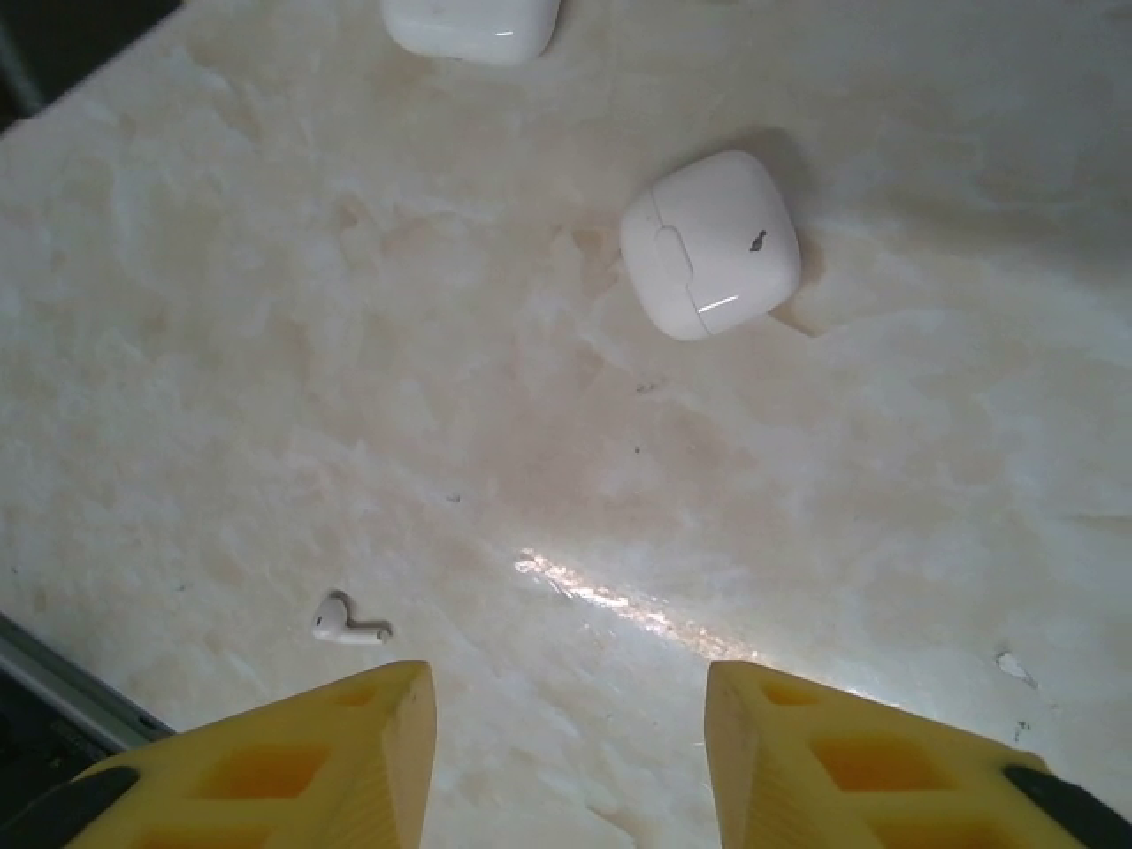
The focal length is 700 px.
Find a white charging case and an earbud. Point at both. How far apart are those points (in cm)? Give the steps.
White charging case: pixel (710, 239), depth ≈ 18.2 cm
Earbud: pixel (331, 627), depth ≈ 28.4 cm
Difference across the image ≈ 18.7 cm
Depth difference = 28.4 - 18.2 = 10.2 cm
Straight-line distance = √(difference across the image² + depth difference²) = √(18.7² + 10.2²) = 21.3 cm
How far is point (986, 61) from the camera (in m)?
0.171
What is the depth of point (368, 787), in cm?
6.6
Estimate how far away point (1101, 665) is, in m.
0.180
